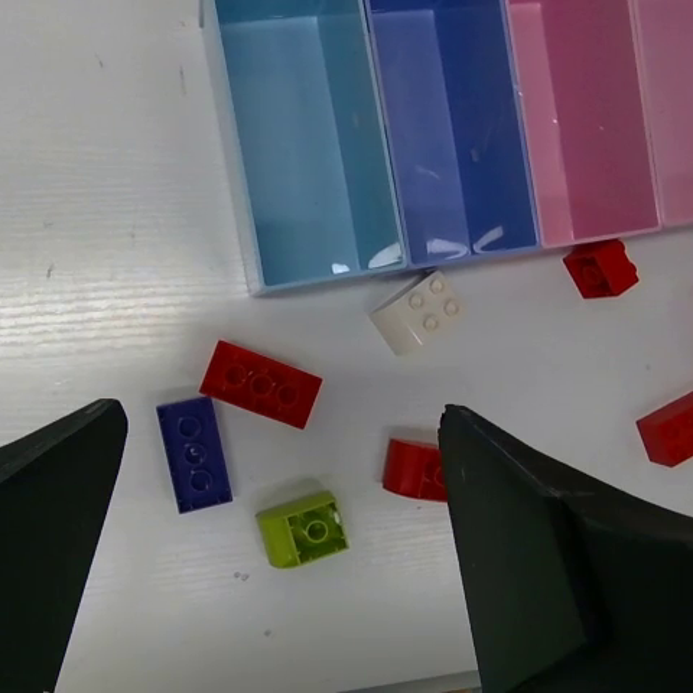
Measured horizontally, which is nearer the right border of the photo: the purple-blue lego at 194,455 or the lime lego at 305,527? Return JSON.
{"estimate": "the lime lego"}
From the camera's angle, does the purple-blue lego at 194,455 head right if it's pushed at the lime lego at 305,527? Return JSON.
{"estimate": "yes"}
